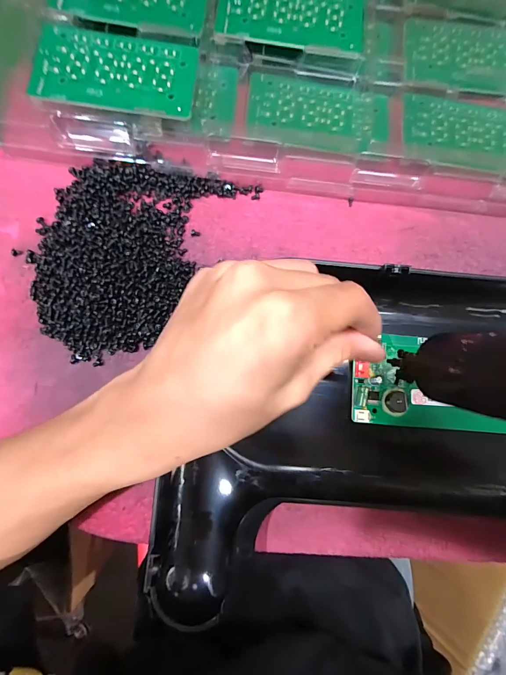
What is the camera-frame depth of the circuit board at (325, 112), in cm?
25.7
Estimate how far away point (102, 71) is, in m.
0.23
